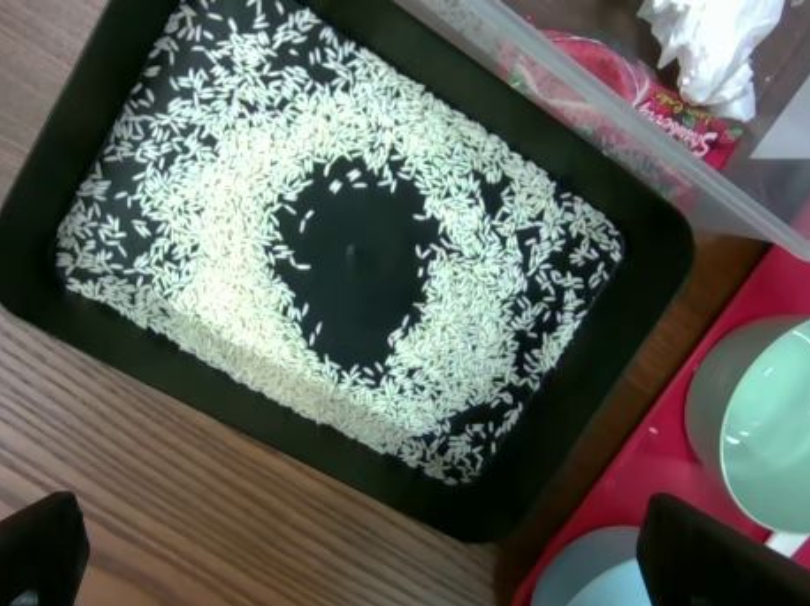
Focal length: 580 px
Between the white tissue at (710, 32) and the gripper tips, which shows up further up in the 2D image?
The white tissue at (710, 32)
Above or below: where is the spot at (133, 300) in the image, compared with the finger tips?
Above
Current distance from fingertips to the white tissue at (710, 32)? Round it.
Approx. 0.27 meters
